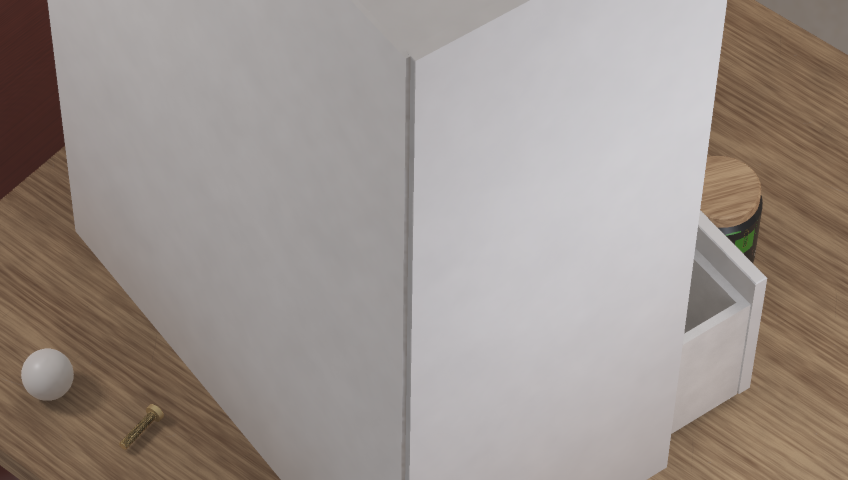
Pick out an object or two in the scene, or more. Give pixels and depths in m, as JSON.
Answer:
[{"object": "ball", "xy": [47, 374], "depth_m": 2.559}]

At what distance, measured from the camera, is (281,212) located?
225.1cm

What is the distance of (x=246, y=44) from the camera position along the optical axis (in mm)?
2153

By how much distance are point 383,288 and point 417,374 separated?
0.08 m

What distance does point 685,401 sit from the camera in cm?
253.9

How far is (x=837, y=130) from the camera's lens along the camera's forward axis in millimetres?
2781

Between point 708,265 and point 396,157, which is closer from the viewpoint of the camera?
point 396,157

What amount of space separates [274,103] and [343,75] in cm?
13.7

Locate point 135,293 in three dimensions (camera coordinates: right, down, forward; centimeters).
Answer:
(-24.3, 4.5, 263.9)

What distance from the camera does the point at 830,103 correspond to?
2800 millimetres

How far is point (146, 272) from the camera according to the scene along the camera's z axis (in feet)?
8.48

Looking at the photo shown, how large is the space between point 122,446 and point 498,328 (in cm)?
45.4

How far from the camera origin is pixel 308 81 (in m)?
2.09

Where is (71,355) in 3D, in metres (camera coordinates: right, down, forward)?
(-0.294, 0.096, 2.619)

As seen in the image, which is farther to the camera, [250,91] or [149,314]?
[149,314]

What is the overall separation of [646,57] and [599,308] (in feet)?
0.87

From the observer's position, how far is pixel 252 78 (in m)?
2.17

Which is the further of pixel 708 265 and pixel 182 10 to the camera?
pixel 708 265
